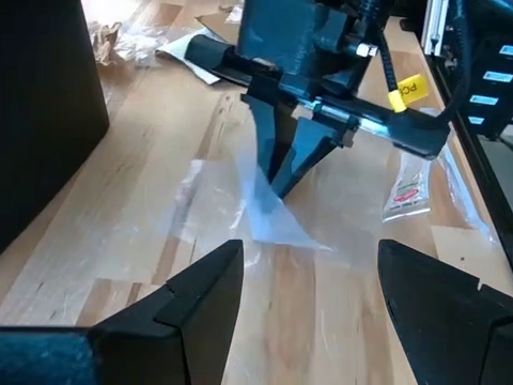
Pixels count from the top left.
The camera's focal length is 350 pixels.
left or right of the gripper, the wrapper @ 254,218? I'm going with left.
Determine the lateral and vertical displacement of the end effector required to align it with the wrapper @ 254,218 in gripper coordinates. You'd move 2.6 centimeters to the left and 4.4 centimeters down.
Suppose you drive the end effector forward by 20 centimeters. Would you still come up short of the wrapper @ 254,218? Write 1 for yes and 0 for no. 0
